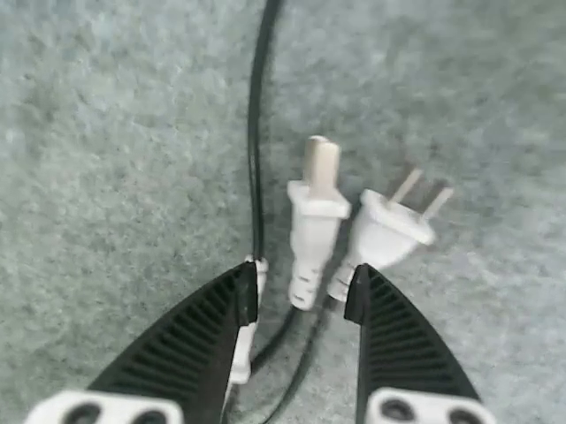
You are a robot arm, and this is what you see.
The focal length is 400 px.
viewer distance to the straight plug at (314, 221): 5.2 inches.
the point at (190, 115) camera depth: 5.0 inches.
nearer to lens (the point at (15, 378) / the tilted plug at (389, 230)): The tilted plug at (389, 230).
camera range to the point at (373, 312): 4.3 inches.
direct distance the tilted plug at (389, 230)–the straight plug at (314, 221): 1.0 inches.
